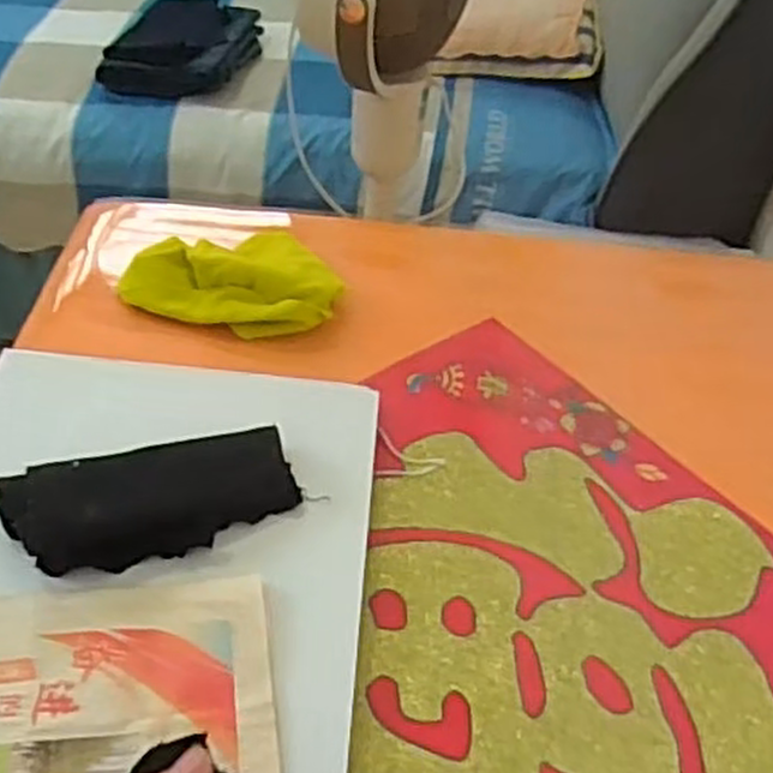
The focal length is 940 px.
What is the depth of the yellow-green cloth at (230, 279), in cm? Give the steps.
Endpoints: (118, 296), (342, 280)
Physical size ≈ 19.4 cm
Size in the image = √((342 - 118)² + (296 - 280)²) = 225 px
Distance from the camera = focal length · physical size / size in the image = 940 · 19.4 / 225 = 81.0 cm
